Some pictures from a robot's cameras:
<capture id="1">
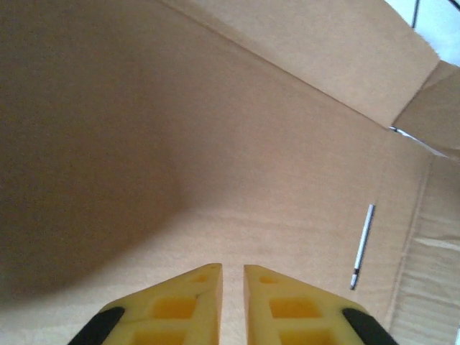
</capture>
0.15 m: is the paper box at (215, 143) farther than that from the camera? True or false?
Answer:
false
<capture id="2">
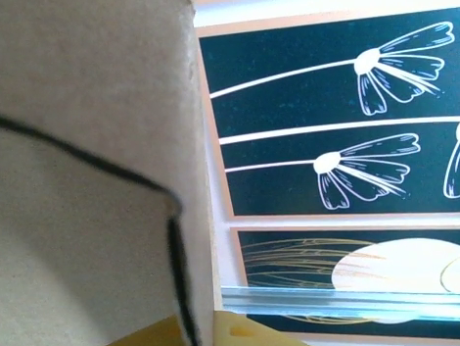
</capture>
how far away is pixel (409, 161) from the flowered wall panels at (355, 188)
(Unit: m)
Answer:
around 0.079 m
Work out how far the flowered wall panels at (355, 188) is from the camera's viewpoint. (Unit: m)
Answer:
around 0.553 m
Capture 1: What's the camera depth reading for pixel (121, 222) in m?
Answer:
around 0.100 m
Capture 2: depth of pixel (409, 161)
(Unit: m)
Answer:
around 0.508 m
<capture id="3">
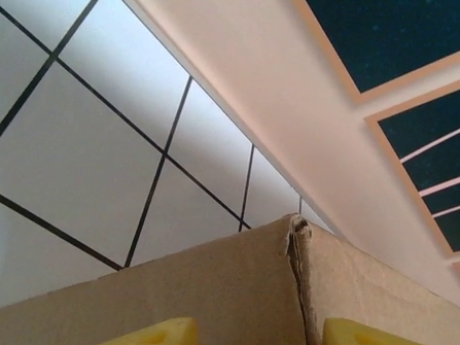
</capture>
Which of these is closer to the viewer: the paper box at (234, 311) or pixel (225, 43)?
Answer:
the paper box at (234, 311)
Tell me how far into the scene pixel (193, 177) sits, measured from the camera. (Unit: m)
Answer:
around 0.336 m
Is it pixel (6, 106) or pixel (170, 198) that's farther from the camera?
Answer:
pixel (170, 198)
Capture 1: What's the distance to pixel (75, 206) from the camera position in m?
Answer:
around 0.092 m
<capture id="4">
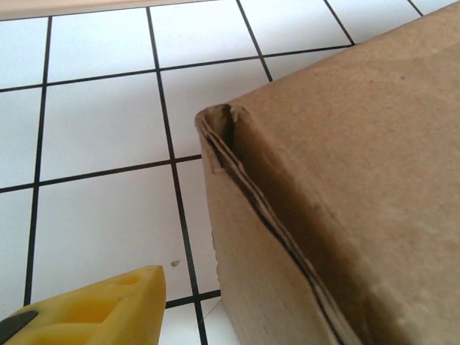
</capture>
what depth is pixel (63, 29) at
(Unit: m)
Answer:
around 0.294 m
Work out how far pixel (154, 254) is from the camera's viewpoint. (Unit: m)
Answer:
around 0.192 m
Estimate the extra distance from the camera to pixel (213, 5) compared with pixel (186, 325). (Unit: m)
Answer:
around 0.151 m
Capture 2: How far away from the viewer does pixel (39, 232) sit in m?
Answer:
around 0.112 m
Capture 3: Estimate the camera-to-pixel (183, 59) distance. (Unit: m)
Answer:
around 0.379 m
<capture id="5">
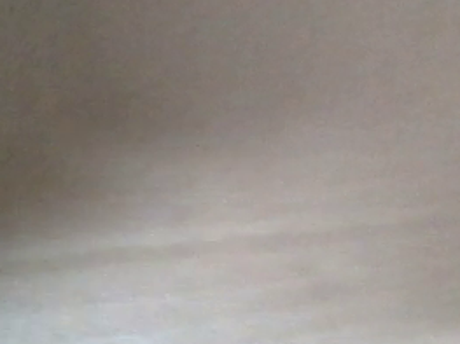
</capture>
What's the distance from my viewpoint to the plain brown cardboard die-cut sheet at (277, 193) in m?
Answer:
around 0.144 m
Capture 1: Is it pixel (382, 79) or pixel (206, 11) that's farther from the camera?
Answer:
pixel (382, 79)
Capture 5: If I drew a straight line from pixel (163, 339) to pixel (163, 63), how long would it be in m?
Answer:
around 0.053 m
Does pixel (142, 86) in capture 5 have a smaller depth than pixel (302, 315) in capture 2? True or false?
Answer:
true
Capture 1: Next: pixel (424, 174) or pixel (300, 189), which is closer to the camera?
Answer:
pixel (300, 189)
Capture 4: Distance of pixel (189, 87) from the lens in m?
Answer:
around 0.264 m
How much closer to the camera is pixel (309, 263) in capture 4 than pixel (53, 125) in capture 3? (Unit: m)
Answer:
0.183 m
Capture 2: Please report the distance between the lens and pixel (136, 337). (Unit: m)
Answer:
around 0.074 m
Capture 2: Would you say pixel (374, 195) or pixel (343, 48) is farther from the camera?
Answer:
pixel (374, 195)
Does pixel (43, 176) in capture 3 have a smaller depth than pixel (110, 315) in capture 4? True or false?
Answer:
false
